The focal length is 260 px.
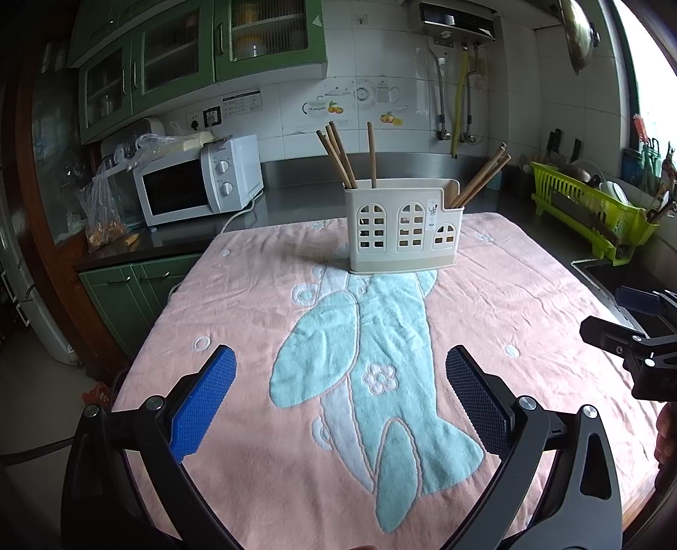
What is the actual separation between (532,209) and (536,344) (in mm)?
760

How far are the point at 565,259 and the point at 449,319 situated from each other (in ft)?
1.46

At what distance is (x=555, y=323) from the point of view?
289 millimetres

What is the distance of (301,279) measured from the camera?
431 mm

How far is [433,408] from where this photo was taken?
0.23 metres

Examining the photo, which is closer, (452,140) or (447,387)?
(447,387)

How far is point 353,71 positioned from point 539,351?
1159 mm

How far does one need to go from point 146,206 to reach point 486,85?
1.58m

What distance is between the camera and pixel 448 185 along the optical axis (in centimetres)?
41.3

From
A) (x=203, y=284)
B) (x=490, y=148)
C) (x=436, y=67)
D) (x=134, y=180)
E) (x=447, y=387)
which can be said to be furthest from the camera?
(x=490, y=148)

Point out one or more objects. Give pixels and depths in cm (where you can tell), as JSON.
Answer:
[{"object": "plastic bag", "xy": [104, 212]}, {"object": "pink towel", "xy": [254, 305], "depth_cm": 37.8}, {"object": "green dish rack", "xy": [593, 212]}, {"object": "cream utensil holder", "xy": [404, 229], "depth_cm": 39.2}, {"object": "white microwave", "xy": [197, 186], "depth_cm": 74.7}]

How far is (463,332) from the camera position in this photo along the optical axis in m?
0.31

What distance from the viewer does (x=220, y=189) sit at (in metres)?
0.76

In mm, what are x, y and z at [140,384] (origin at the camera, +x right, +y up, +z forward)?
(-263, -146, 242)

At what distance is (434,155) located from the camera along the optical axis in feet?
3.51

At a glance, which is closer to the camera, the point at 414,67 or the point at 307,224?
the point at 307,224

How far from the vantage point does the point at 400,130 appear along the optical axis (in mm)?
1024

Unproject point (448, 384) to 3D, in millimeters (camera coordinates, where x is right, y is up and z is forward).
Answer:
(115, -120, 247)
